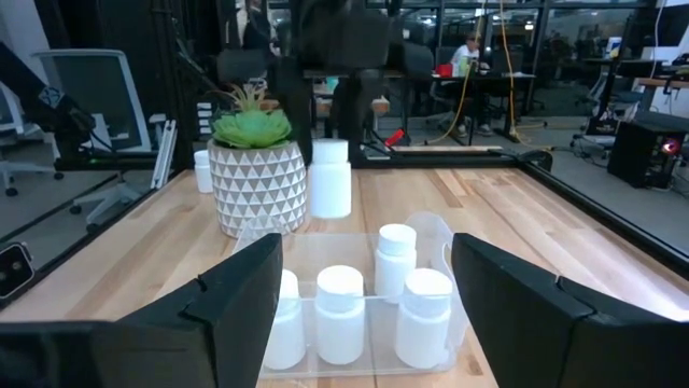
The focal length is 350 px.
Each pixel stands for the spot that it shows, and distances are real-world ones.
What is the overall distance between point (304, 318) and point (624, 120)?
3790mm

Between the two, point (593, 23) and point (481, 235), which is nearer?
point (481, 235)

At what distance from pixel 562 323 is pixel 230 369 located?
6.4 centimetres

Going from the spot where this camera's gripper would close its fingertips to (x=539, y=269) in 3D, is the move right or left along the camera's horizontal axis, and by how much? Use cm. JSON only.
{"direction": "right", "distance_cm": 3.6}

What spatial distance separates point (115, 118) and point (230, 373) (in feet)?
8.677

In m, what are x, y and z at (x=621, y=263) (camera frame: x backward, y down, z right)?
(-0.417, 0.083, 0.335)

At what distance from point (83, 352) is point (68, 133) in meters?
0.914

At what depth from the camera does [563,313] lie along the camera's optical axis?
6.7 centimetres

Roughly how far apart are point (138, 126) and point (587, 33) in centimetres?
432.4

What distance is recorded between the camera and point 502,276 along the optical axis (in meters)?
0.085

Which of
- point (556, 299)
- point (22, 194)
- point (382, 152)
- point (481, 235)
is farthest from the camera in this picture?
point (22, 194)

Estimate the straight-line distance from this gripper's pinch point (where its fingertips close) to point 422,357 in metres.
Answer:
0.197

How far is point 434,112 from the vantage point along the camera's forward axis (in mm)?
3761

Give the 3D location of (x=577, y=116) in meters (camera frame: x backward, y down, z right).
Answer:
(-4.158, -0.925, 2.804)

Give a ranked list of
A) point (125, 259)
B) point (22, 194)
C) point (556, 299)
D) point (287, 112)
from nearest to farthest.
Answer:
point (556, 299), point (287, 112), point (125, 259), point (22, 194)

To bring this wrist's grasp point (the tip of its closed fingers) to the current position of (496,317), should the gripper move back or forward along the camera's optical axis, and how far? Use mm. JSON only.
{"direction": "back", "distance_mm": 23}

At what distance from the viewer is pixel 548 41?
12.316 ft

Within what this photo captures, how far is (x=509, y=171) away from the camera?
0.732 meters

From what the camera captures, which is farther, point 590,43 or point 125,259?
point 590,43

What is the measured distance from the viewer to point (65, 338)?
0.033 metres

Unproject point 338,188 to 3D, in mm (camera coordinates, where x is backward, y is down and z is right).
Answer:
(-317, -6, -4)

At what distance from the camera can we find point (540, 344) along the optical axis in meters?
0.073

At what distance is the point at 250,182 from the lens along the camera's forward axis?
0.439m

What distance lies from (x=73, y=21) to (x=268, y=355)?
2.991m

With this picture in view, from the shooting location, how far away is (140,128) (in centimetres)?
229.5

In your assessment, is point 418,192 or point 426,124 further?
point 426,124

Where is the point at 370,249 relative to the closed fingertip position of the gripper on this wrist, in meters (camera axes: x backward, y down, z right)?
(-0.265, 0.040, 0.019)
